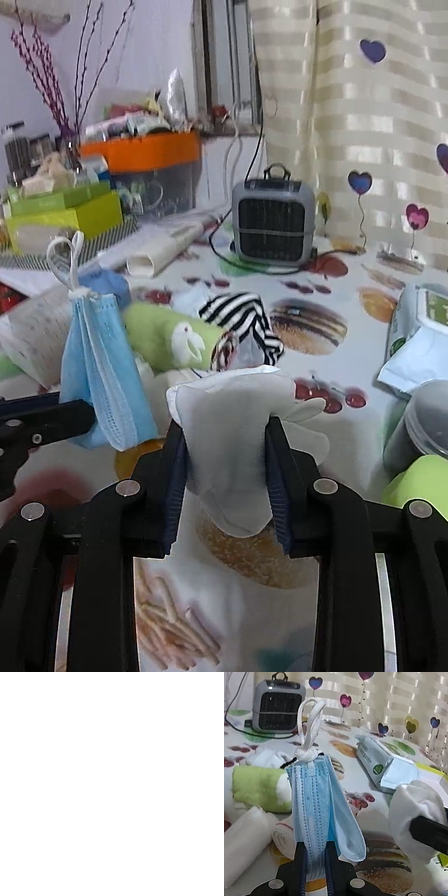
which one is more distant the white rolled cloth at x=235, y=848 or the green rolled towel at x=263, y=787
(A) the white rolled cloth (B) the green rolled towel
-> B
What's the distance to the grey heater at x=279, y=704 from the camera position?
(A) 62.2 centimetres (B) 38.0 centimetres
-> B
Is it the point at x=386, y=862 or the point at x=442, y=731 that's farther from the camera?
(A) the point at x=442, y=731 (B) the point at x=386, y=862
-> A
depth check: the point at x=270, y=756 vs the point at x=340, y=773, which is farther
(A) the point at x=270, y=756 (B) the point at x=340, y=773
-> B
the point at x=241, y=821 further than 40 centimetres from cam
(A) Yes (B) No
-> B
